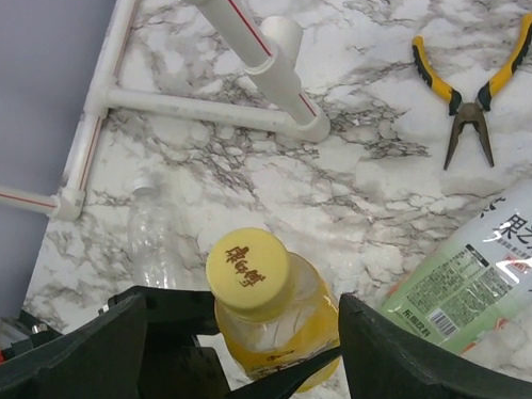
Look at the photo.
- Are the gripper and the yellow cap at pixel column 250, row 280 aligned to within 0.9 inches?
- yes
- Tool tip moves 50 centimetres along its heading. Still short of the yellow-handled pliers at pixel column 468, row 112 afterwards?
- no
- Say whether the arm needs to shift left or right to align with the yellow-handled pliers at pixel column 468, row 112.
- I'm going with right.
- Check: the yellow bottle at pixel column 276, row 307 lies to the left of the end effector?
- no
